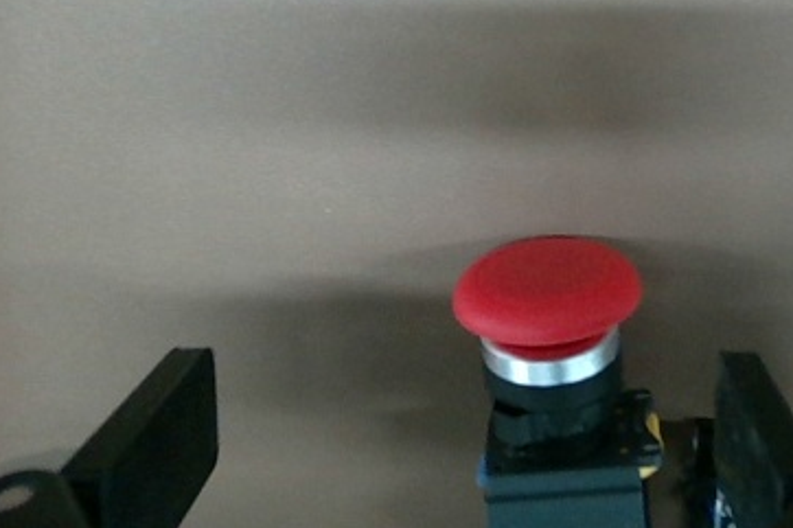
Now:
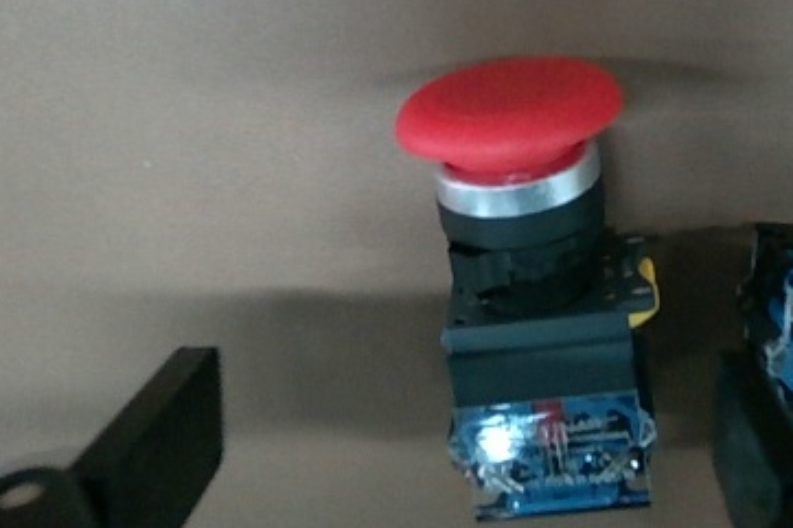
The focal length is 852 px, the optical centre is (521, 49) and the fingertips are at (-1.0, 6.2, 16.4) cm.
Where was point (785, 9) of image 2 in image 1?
[743, 219]
